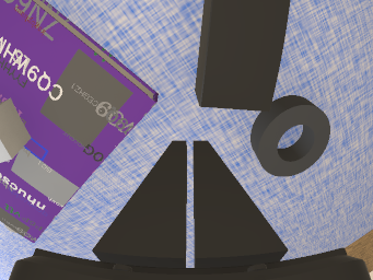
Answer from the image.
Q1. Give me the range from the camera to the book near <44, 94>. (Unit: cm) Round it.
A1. Roughly 13 centimeters from the viewpoint.

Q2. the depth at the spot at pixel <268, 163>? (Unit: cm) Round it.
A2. Estimated at 16 centimeters.

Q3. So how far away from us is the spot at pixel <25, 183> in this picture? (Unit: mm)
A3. Around 166 millimeters.

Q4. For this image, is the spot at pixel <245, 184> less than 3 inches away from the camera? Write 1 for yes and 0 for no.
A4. 0

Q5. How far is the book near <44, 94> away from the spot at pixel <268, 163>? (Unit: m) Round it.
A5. Around 0.16 meters.

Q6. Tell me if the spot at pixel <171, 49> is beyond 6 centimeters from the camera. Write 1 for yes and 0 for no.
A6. 1

